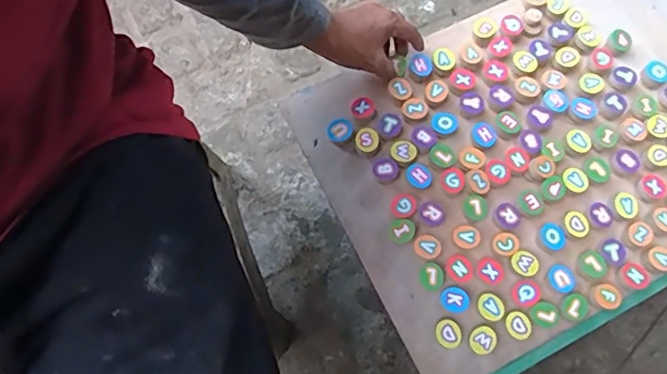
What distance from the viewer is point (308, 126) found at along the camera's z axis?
680 millimetres

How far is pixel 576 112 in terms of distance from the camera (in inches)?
26.20

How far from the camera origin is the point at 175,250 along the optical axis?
0.314 metres

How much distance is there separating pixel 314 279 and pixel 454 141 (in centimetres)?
39.3

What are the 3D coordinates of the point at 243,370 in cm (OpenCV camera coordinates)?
(-5.2, 10.7, 31.7)

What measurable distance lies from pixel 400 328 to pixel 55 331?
37.3 centimetres

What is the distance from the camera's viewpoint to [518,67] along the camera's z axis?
0.693 meters

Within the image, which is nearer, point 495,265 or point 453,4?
point 495,265

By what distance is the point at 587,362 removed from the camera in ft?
2.954

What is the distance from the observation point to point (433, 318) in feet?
1.986

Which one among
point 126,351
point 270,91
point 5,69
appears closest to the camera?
point 5,69

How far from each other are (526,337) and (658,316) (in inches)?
19.42

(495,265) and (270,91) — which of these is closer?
(495,265)

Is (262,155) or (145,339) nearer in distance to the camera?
(145,339)

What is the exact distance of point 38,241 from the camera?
31.6 cm

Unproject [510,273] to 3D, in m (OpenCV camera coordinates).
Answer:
(0.204, 0.100, 0.623)

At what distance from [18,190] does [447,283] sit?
43.8cm

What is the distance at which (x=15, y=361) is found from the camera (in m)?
0.340

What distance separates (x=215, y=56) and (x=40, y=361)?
812mm

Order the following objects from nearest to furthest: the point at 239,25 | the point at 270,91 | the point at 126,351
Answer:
the point at 126,351, the point at 239,25, the point at 270,91

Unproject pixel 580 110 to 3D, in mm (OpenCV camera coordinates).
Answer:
(303, -95, 666)

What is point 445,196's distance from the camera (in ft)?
2.140

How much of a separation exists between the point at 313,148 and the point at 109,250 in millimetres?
385
